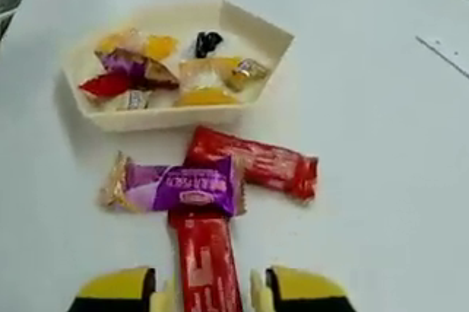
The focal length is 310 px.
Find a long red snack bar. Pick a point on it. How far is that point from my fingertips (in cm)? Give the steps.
Where the fingertips would meet: pixel (238, 260), depth: about 12.8 cm
Long red snack bar: pixel (275, 168), depth: about 18.7 cm
Ahead = object depth - fingertip depth = 18.7 - 12.8 = 5.9 cm
Right of the fingertips: about 2.7 cm
Down from the fingertips: about -3.5 cm
Straight-line distance = sqrt(ahead^2 + right^2 + down^2) = sqrt(5.9^2 + 2.7^2 + (-3.5)^2) = 7.4 cm
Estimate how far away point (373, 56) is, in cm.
32.2
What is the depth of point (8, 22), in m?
1.066
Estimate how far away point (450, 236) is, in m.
0.155
